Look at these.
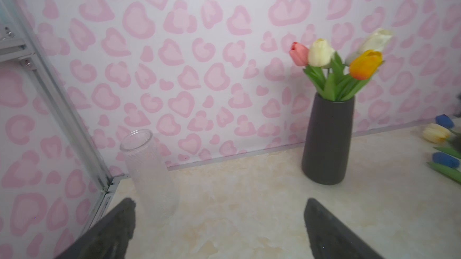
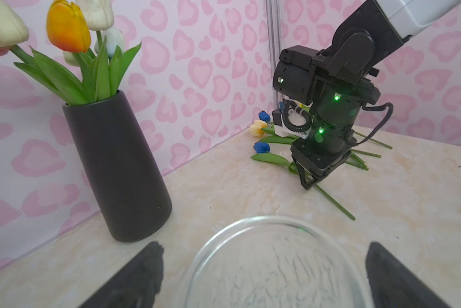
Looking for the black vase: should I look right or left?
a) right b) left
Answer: b
